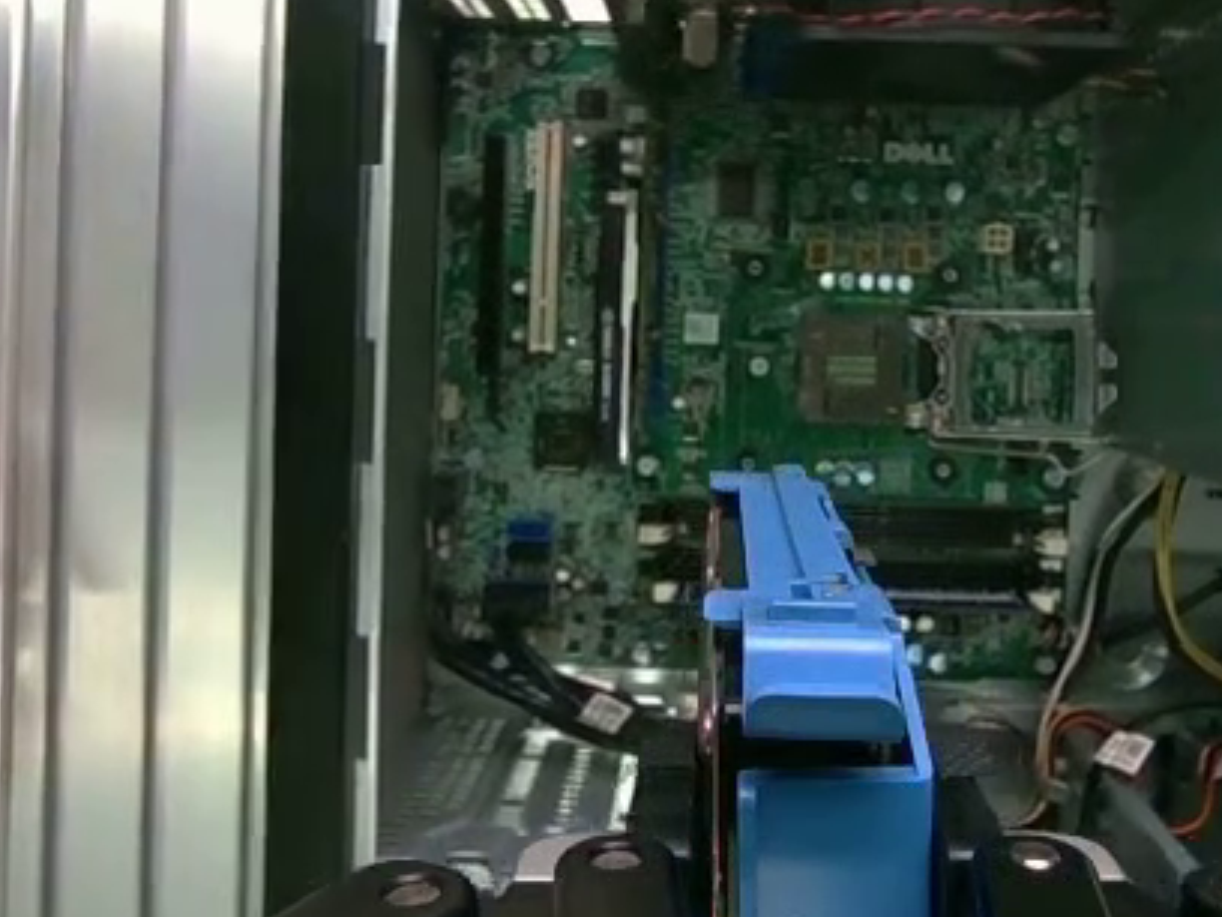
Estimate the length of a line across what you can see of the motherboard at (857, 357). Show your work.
True span ≈ 24.7 cm
Opposite edges: (442, 344), (1095, 365)
Span in the image = √((1095 − 442)² + (365 − 344)²) = 653 px
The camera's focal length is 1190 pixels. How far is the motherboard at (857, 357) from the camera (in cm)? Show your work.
Depth = focal length × true span / span in the image = 1190 × 24.7 / 653 = 45.0 cm
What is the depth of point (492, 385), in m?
0.449
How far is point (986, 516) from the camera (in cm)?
45.3
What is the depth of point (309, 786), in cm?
30.0
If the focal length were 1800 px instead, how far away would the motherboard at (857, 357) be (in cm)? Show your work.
Depth = focal length × true span / span in the image = 1800 × 24.7 / 653 = 68.1 cm
